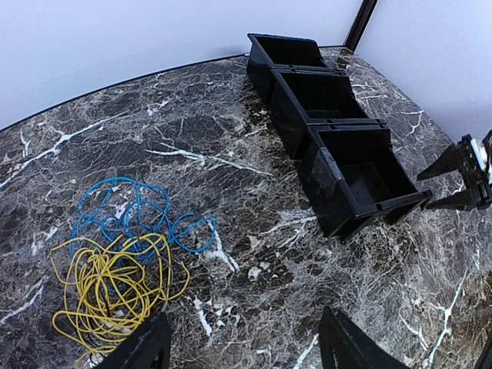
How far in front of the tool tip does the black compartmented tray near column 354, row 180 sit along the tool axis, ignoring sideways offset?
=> 0.270 m
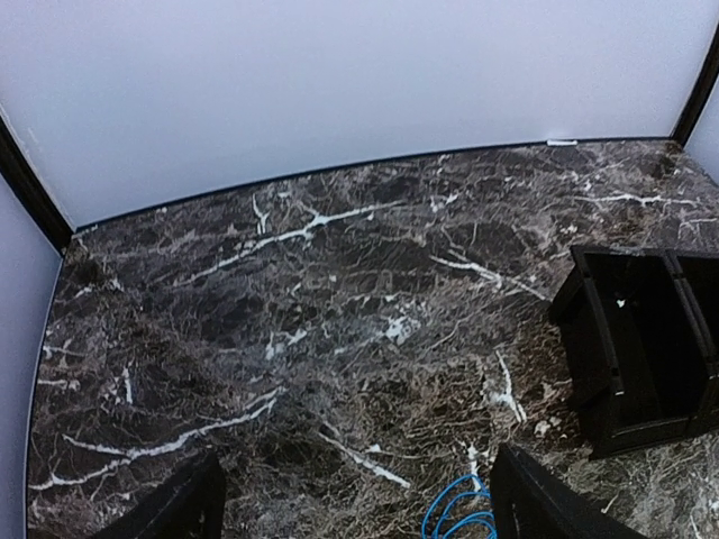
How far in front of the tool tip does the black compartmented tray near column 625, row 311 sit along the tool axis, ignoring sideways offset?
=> 0.233 m
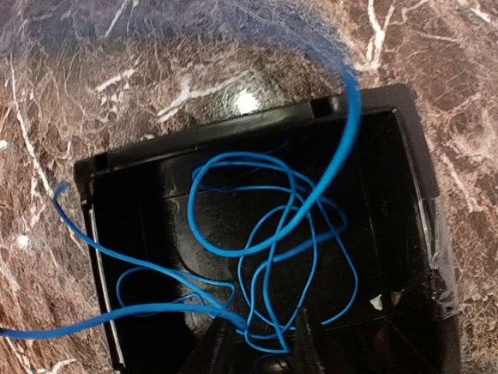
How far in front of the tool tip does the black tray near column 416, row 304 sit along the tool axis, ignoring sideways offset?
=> 0.006 m
